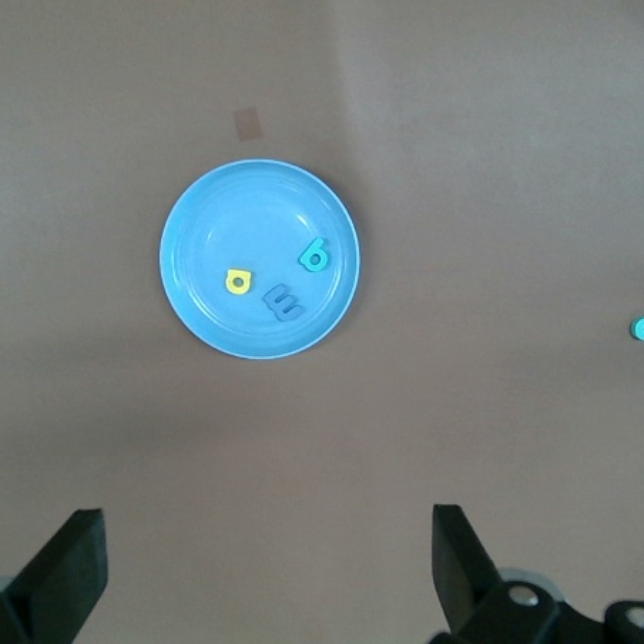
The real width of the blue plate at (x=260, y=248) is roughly 198mm.
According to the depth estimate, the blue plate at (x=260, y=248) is 563mm from the camera.
